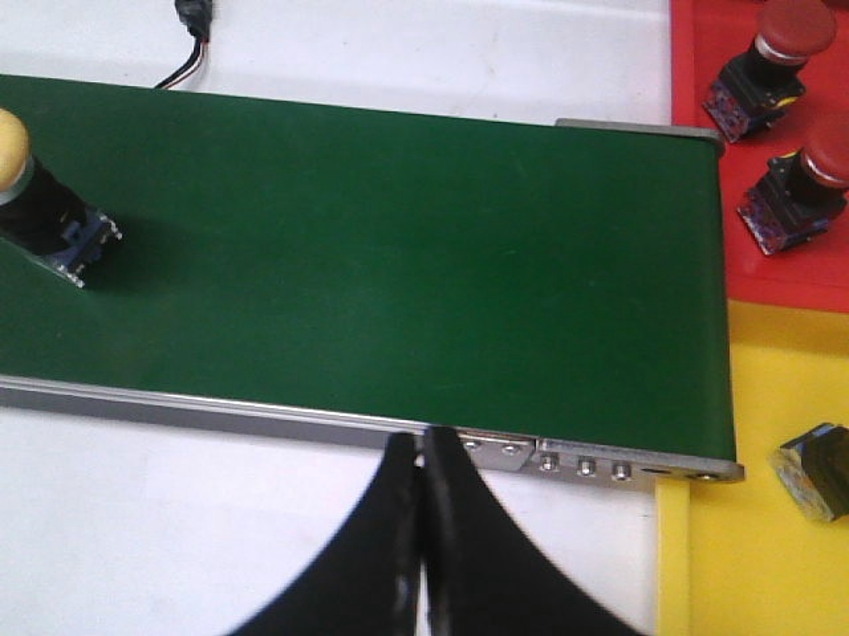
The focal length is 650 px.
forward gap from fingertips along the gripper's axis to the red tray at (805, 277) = 23.4 centimeters
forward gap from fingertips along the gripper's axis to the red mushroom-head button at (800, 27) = 24.9 centimeters
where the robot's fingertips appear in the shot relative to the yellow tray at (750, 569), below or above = above
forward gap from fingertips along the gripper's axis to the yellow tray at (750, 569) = 13.8 centimeters
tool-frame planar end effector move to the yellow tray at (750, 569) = right 14.4 centimeters, down 14.5 centimeters
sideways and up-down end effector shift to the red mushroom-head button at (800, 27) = right 17.9 centimeters, up 8.4 centimeters
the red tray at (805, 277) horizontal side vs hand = right
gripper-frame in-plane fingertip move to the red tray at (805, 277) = right 19.9 centimeters, down 3.9 centimeters
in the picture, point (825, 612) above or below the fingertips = below
